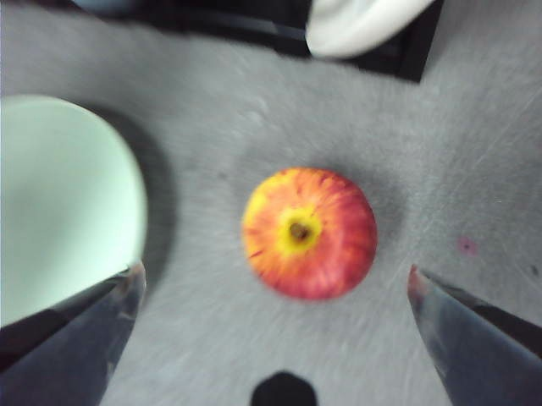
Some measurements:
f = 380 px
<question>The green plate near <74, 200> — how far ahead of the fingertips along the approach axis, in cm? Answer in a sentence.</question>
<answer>In the pointing direction, the distance still to close between the jaws and the green plate near <74, 200> is 14.4 centimetres.</answer>
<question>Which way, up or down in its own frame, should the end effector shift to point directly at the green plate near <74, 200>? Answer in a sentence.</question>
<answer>In the gripper's frame, the vertical direction toward the green plate near <74, 200> is down.</answer>
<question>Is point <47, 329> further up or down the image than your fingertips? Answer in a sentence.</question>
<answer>In the image, point <47, 329> appears further down.</answer>
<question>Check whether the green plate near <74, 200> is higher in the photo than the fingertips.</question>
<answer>Yes.</answer>
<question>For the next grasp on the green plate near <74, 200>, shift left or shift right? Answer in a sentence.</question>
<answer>The green plate near <74, 200> is positioned to the gripper's left.</answer>
